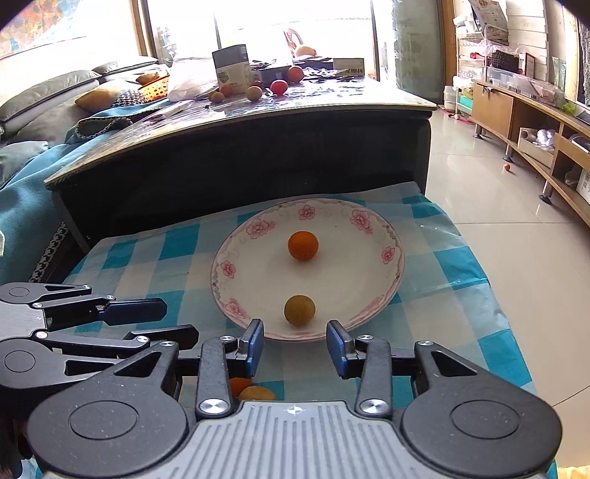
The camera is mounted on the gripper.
(1) Looking at this photo, is point (438,285) farther from the camera than point (128,206)?
Solution: nope
(2) At what distance from the camera does point (415,79) appear? Answer in a sentence.
Solution: The distance from the camera to point (415,79) is 78.8in.
(3) Which has the larger distance to the camera, point (493,385) or point (344,181)? Answer in a sentence.
Solution: Ranking point (493,385) and point (344,181) by depth, the farther comes out as point (344,181).
(4) Point (320,250) is how far from the camera? Answer in a sentence.
Solution: Point (320,250) has a depth from the camera of 11.4in.
(5) Quick check: how far is point (128,206) from point (344,181)? Answer in a sentence.
Solution: The real-world distance between point (128,206) and point (344,181) is approximately 13.1in.
(6) Estimate the distance between the camera and point (202,178). Answer in a sentence.
Solution: The camera is separated from point (202,178) by 13.4in.
